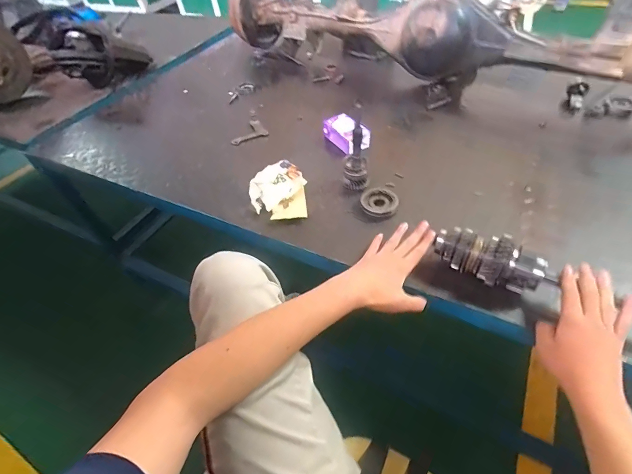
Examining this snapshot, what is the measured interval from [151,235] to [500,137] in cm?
121.6

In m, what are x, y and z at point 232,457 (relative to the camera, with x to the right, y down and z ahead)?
(-0.104, 0.275, 0.419)

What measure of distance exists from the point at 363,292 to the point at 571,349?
252 millimetres

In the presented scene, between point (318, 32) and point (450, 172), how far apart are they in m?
0.652

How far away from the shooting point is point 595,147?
76.0cm

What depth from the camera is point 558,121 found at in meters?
0.831

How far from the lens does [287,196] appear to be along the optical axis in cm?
67.1

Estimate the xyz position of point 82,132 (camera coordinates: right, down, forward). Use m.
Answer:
(-0.645, -0.288, 0.932)

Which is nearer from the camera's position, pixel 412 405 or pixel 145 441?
pixel 145 441

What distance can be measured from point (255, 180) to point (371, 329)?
44.3 cm

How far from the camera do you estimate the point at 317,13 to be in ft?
3.400

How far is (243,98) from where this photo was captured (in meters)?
1.016

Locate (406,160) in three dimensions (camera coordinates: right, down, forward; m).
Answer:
(0.218, -0.185, 0.817)

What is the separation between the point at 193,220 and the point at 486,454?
1.191m

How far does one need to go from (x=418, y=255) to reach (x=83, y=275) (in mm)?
1486

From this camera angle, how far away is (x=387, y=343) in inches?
31.48

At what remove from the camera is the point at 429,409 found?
73.6 centimetres

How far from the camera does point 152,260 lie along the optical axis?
52.13 inches

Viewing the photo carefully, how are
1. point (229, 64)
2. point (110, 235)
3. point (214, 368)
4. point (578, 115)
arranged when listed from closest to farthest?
point (214, 368), point (578, 115), point (229, 64), point (110, 235)

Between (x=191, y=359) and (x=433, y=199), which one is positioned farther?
(x=433, y=199)

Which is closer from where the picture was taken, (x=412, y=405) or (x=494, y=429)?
(x=494, y=429)

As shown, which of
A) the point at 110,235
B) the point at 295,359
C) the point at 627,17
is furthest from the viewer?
the point at 110,235

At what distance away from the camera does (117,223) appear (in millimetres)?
1329
